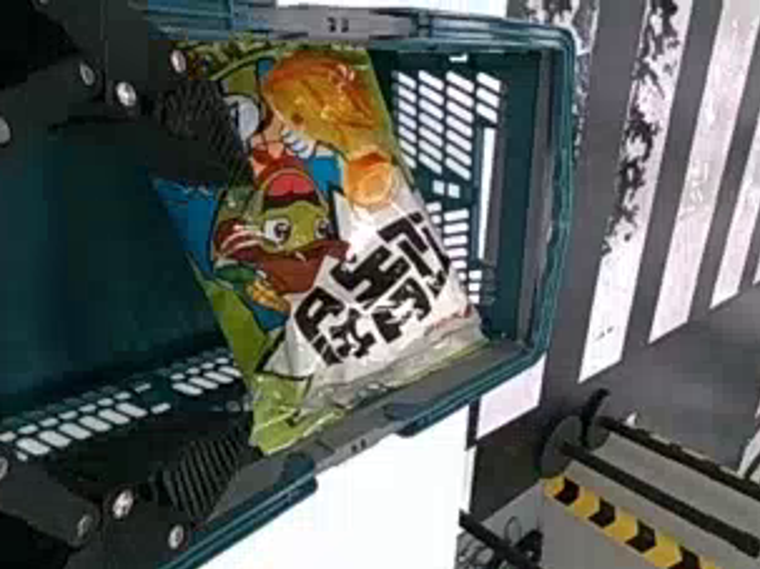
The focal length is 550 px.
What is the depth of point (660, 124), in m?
2.39
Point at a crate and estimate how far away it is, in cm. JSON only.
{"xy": [89, 349], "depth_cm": 30.9}
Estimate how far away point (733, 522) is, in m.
2.45
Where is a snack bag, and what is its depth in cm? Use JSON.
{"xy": [339, 304], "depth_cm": 27.8}
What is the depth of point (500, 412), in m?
2.13
